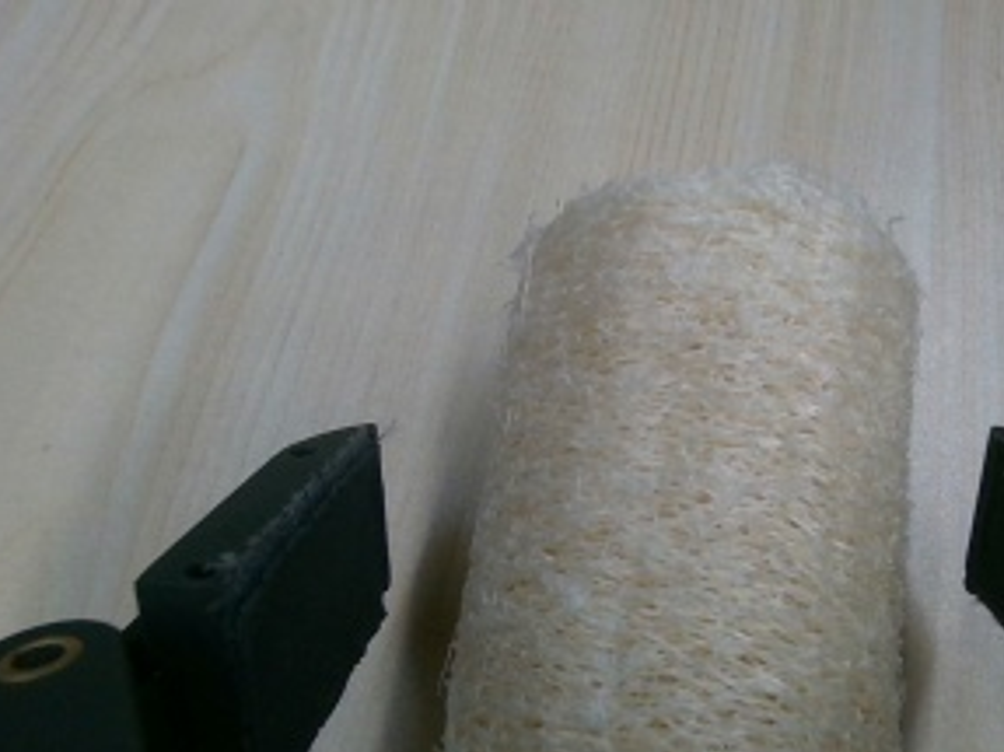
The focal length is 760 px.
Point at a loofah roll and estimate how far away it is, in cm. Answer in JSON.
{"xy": [676, 683], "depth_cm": 6.3}
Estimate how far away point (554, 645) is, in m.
0.07
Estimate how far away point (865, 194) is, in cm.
13.7
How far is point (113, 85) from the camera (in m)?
0.14
